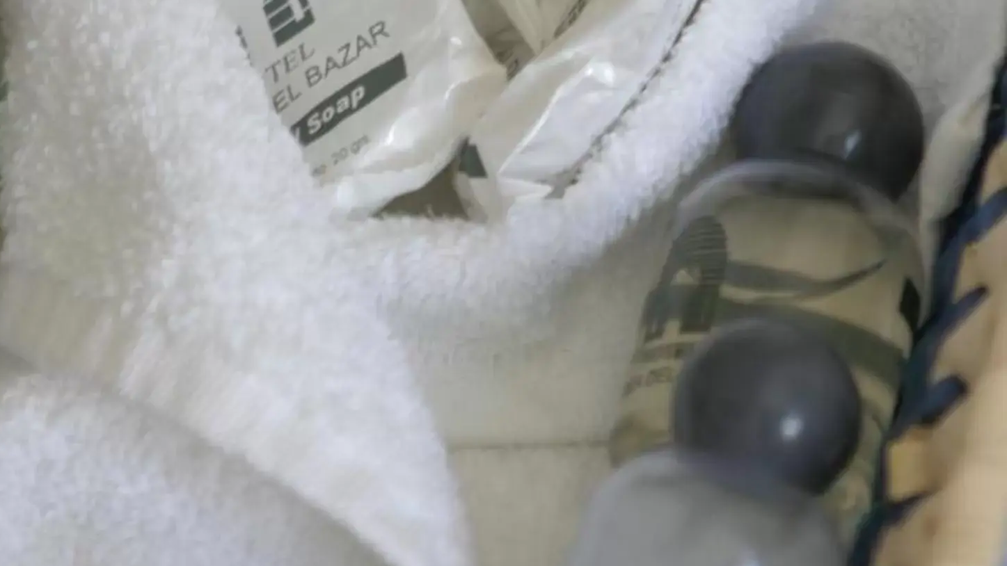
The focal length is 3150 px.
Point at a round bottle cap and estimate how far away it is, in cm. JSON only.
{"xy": [832, 114], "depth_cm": 44.7}
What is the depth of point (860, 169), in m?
0.447
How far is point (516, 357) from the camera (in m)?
0.472
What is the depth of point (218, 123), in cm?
44.0
